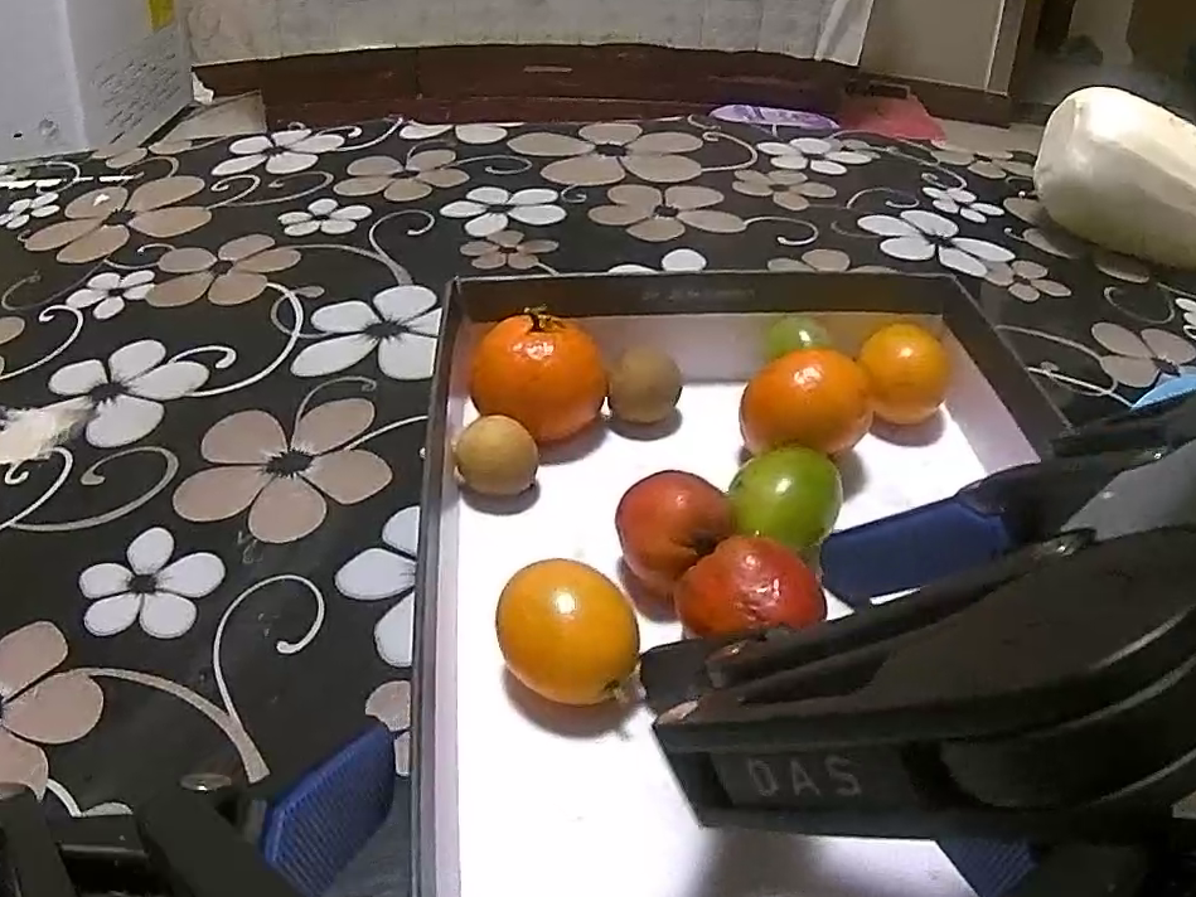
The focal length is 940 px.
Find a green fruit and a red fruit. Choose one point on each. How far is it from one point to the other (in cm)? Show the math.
Green fruit: pixel (787, 491), depth: about 24.7 cm
Red fruit: pixel (674, 520), depth: about 23.5 cm
Difference in the image plane: about 3.1 cm
Depth difference = 24.7 - 23.5 = 1.2 cm
Total distance = sqrt(difference in the image plane^2 + depth difference^2) = sqrt(3.1^2 + 1.2^2) = 3.3 cm
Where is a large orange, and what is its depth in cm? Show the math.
Location: (542, 372)
Opposite edges: (480, 344), (600, 405)
Size in the image = sqrt((600 - 480)^2 + (405 - 344)^2) = 135 px
True size: about 4.1 cm
Distance = focal length * true size / size in the image = 940 * 4.1 / 135 = 28.5 cm
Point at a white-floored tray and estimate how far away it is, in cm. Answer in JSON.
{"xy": [563, 862], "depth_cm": 19.1}
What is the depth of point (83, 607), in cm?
23.3
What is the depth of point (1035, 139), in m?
2.098
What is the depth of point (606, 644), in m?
0.206
